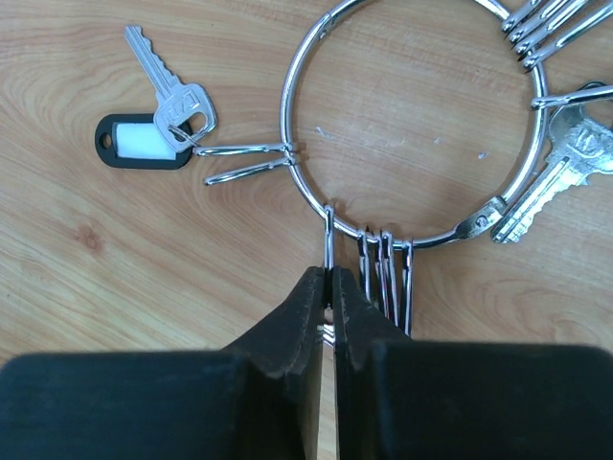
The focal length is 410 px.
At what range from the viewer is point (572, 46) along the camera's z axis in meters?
0.109

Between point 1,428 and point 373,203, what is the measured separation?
0.120 m

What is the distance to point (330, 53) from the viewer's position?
0.135 m

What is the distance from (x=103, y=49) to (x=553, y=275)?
0.187m

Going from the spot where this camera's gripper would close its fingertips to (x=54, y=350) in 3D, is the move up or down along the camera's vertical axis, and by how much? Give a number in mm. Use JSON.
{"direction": "down", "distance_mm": 47}

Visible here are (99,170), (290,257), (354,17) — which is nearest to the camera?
(354,17)

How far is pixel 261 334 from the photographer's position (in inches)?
3.42

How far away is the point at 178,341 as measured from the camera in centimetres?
19.0

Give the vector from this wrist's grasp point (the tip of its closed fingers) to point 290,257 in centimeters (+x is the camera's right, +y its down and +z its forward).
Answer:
(-0.8, -0.7, 0.8)

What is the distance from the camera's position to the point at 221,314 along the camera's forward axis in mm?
177

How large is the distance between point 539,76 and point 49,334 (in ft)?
0.827

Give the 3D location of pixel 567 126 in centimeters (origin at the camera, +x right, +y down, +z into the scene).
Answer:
(7.4, -2.9, 11.2)

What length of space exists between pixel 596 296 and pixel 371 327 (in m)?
0.081

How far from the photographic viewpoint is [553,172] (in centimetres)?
11.6

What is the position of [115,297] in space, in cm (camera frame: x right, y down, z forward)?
(-9.0, 3.2, 19.9)

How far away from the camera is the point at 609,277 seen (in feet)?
0.386

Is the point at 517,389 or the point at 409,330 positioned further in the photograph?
the point at 409,330

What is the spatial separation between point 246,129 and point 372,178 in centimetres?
5.0

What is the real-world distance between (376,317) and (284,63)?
0.307 feet

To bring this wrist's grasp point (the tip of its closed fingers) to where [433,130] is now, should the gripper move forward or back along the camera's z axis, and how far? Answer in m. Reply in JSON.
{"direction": "back", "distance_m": 0.021}

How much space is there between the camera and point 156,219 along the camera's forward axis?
17.9 cm

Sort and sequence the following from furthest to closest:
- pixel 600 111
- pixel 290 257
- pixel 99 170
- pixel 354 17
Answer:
pixel 99 170, pixel 290 257, pixel 354 17, pixel 600 111

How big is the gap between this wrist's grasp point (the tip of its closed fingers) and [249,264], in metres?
0.030

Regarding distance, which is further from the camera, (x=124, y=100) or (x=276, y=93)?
(x=124, y=100)

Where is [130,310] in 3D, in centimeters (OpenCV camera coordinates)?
(-8.2, 3.8, 19.7)

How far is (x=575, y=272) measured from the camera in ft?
0.397
